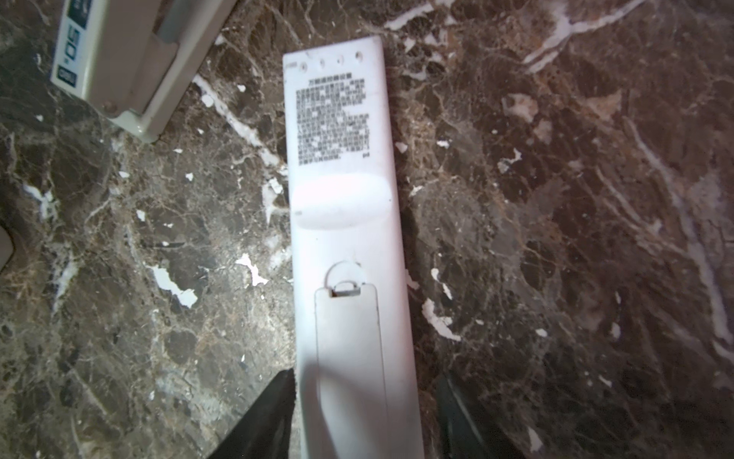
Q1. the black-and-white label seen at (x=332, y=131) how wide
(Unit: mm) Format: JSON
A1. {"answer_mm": 32}

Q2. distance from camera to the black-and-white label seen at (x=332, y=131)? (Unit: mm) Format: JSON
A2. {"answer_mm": 113}

